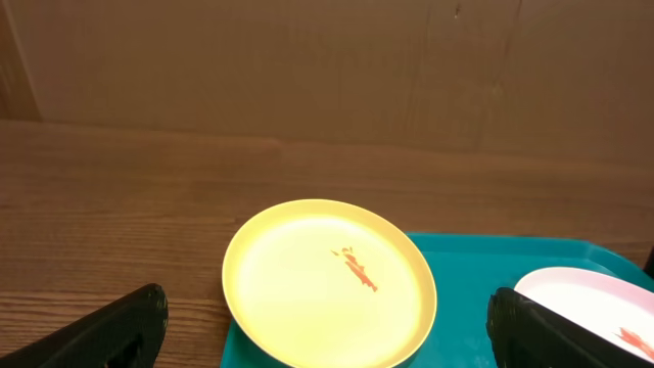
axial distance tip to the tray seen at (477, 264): 0.214 metres
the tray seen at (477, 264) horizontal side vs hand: right
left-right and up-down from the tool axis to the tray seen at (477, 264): 0.162 metres to the right and 0.163 metres down
